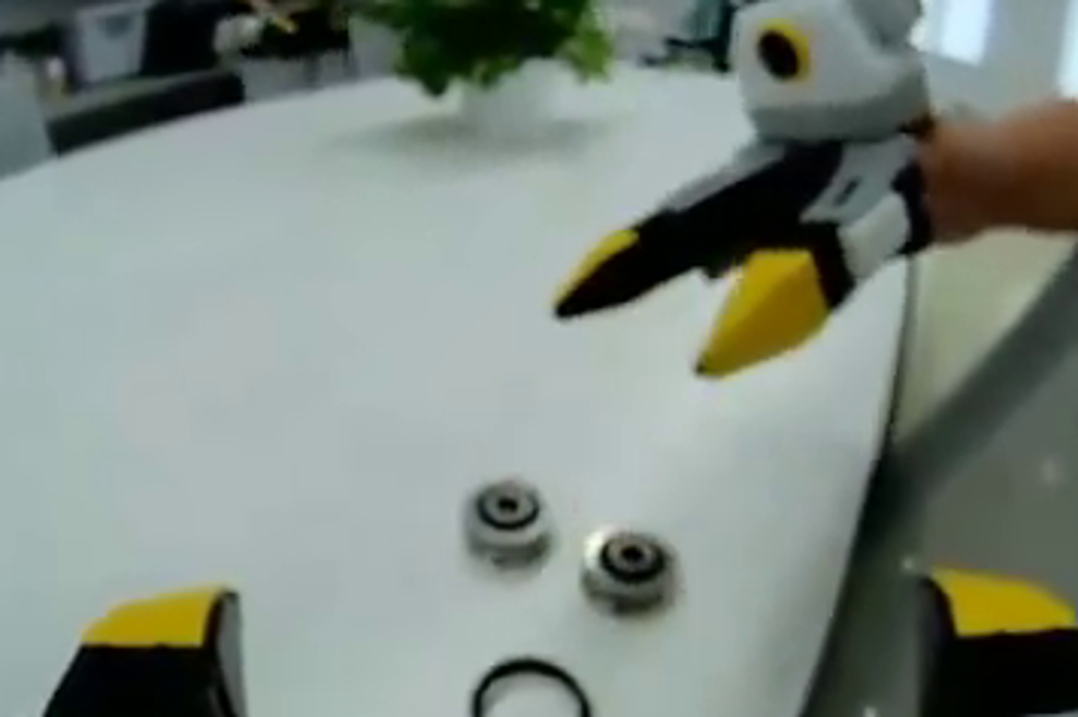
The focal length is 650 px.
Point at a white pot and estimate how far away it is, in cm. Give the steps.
Position in the image: (513, 110)
Edge pixels: (461, 99), (558, 99)
Apparent size = 558 − 461 = 97 px
True size ≈ 14.8 cm
Distance = focal length × true size / apparent size = 650 × 14.8 / 97 = 99.2 cm
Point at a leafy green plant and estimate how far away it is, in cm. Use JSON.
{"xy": [470, 19], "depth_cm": 82.3}
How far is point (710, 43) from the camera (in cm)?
204.1
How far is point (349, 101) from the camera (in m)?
1.192
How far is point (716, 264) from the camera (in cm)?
26.6
